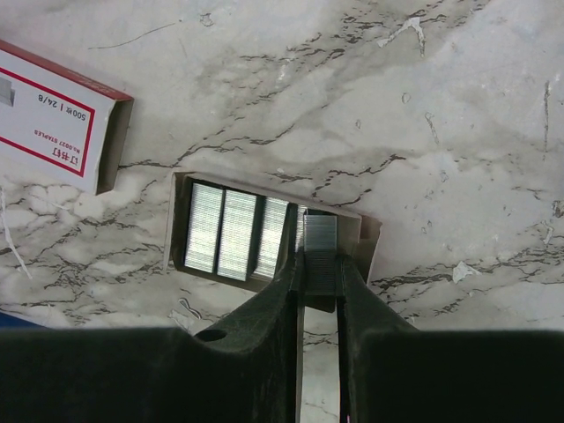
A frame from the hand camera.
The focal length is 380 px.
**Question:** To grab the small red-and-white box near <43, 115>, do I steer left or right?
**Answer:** For the small red-and-white box near <43, 115>, it's left.

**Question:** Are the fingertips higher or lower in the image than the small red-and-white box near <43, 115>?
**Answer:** In the image, the fingertips appear lower than the small red-and-white box near <43, 115>.

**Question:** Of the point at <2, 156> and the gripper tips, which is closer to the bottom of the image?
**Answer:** The gripper tips are nearer the bottom of the image than the point at <2, 156>.

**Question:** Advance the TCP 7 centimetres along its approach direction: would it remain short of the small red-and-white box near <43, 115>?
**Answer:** no

